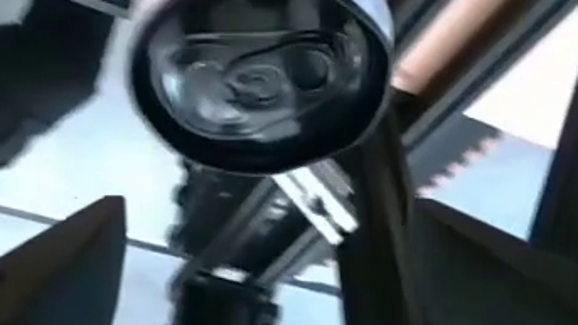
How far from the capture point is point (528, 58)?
27.3 centimetres

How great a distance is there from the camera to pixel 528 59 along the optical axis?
0.899 feet

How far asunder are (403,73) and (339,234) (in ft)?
0.338

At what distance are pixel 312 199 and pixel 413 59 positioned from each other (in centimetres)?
9.8

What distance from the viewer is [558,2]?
246mm

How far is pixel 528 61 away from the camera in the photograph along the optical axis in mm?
275

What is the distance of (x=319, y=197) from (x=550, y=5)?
13.1 centimetres

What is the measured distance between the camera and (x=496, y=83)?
0.281m

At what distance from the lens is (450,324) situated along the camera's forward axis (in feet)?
0.313

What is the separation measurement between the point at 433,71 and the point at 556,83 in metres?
0.058

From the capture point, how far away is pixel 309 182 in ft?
0.767

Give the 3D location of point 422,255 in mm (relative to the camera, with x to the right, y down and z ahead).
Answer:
(24, 17, 104)

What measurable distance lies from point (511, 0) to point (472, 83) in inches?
1.67

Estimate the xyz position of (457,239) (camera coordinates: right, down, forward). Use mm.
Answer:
(26, 12, 92)

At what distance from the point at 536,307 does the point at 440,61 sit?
0.227m

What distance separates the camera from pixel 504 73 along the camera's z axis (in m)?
0.276

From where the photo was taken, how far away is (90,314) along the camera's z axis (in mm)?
83

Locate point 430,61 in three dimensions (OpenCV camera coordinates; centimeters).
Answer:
(7.1, -5.2, 28.5)
